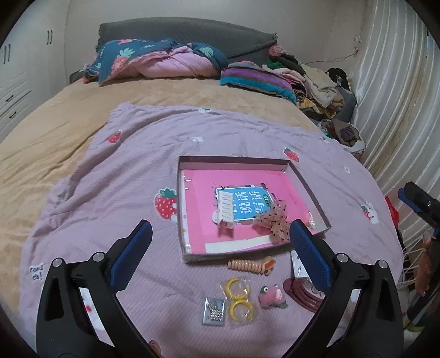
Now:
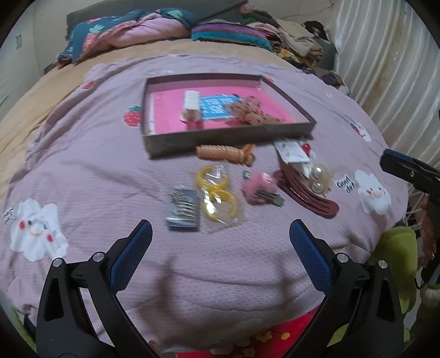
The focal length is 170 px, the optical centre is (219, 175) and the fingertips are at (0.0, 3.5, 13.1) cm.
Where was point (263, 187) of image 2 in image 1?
[275, 302]
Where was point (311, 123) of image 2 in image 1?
[327, 228]
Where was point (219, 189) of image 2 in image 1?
[241, 300]
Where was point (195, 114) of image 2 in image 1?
[228, 224]
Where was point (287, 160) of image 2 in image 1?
[298, 275]
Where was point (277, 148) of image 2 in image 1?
[292, 257]
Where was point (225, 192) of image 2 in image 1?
[246, 302]
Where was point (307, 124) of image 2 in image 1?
[323, 231]
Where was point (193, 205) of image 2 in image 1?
[221, 311]
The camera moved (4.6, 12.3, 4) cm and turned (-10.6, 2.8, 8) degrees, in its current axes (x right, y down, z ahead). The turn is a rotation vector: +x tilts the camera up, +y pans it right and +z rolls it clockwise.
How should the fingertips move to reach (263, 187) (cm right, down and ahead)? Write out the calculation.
Same point in image 1: (275, 302)
Lens distortion: too large to triangulate
Depth ≈ 18.4 cm
Right of the camera = (x − centre x) × depth ÷ focal length = (263 − 219) × 18.4 ÷ 170 = 4.8 cm
Down from the camera = (y − centre y) × depth ÷ focal length = (187 − 175) × 18.4 ÷ 170 = 1.3 cm
Offset = (right, down, depth) − fingertips = (4.8, 1.3, 18.4) − (0.0, 3.5, 13.1) = (4.8, -2.2, 5.3) cm
Between the fingers? no
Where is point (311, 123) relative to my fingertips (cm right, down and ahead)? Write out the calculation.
Same point in image 1: (327, 228)
Lens distortion: too large to triangulate
Depth ≈ 27.4 cm
Right of the camera ≈ 17.3 cm
Down from the camera ≈ -9.8 cm
Offset = (right, down, depth) − fingertips = (17.3, -9.8, 27.4) − (0.0, 3.5, 13.1) = (17.3, -13.3, 14.3) cm
Between the fingers? no
